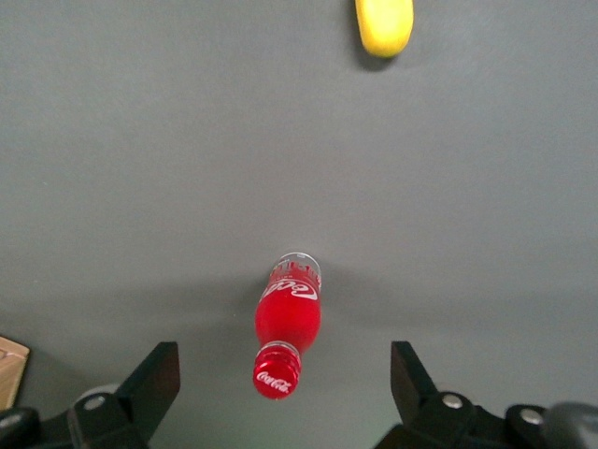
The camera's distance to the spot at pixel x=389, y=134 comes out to 13.9 inches.
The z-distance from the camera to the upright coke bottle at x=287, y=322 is 9.8 inches.
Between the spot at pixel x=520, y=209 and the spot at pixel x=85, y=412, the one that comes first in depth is the spot at pixel x=85, y=412.
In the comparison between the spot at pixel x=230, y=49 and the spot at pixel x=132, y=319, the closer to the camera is the spot at pixel x=230, y=49.
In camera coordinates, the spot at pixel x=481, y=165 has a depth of 14.0 inches.
